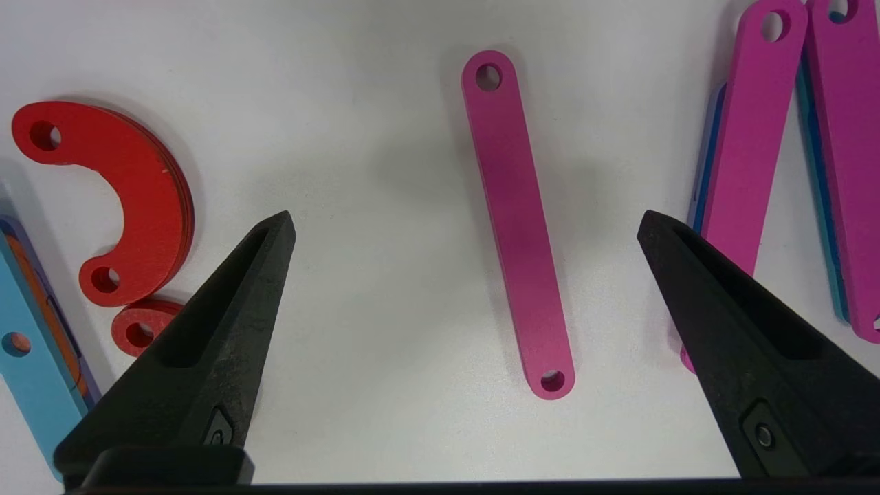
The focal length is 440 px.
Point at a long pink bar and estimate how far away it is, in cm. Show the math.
Position in the image: (493, 105)
Edge pixels: (483, 52), (554, 398)
Apparent size = √((554 - 483)² + (398 - 52)²) = 353 px
True size ≈ 12.6 cm
Depth = focal length · true size / apparent size = 440 · 12.6 / 353 = 15.7 cm
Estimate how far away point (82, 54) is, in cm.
14.6
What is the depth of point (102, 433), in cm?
6.3
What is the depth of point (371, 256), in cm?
16.2
